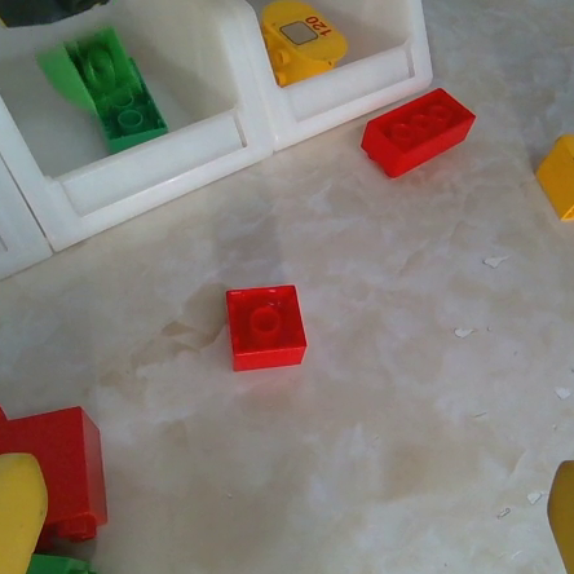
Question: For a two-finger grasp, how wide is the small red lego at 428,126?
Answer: ~3.6 cm

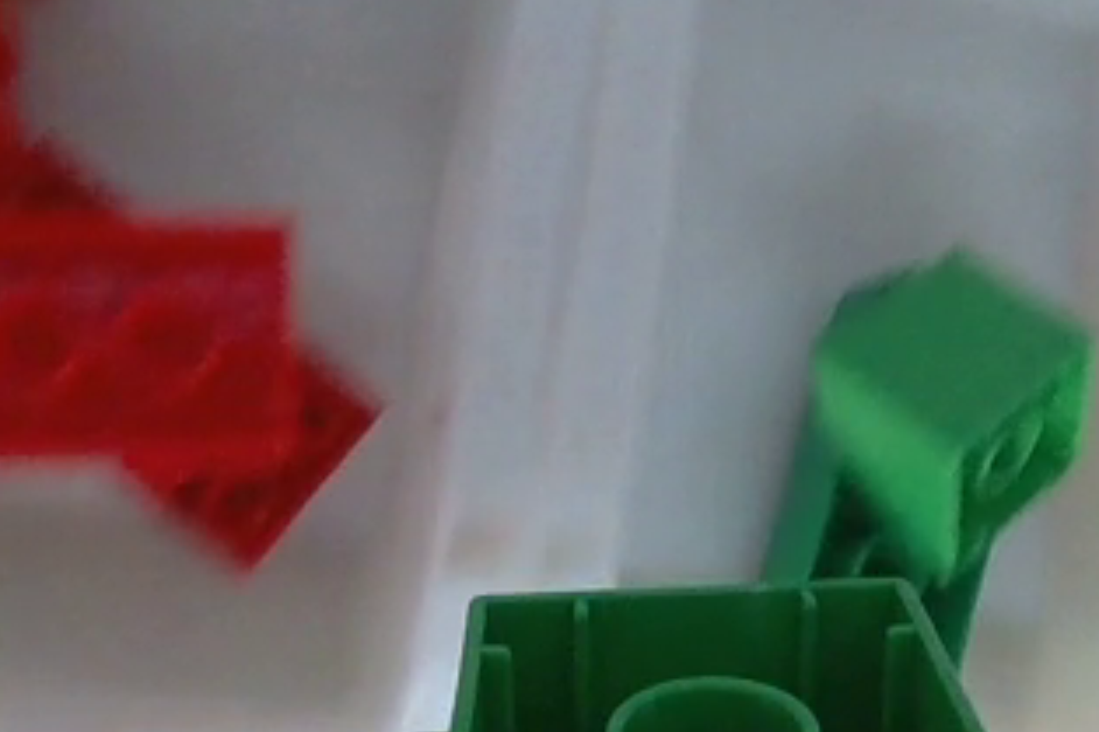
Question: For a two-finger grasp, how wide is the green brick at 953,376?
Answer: ~4.4 cm

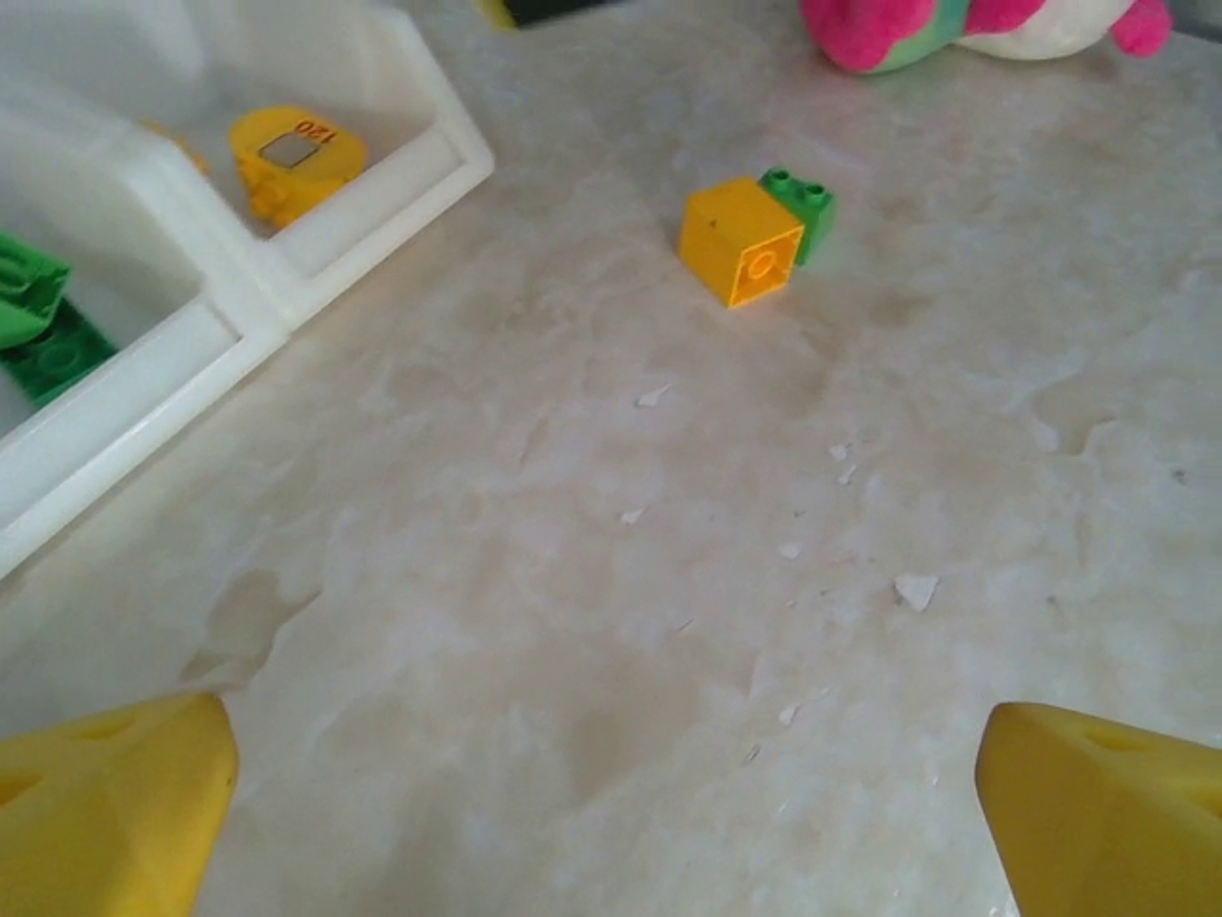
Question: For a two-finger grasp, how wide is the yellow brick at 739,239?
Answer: ~5.4 cm

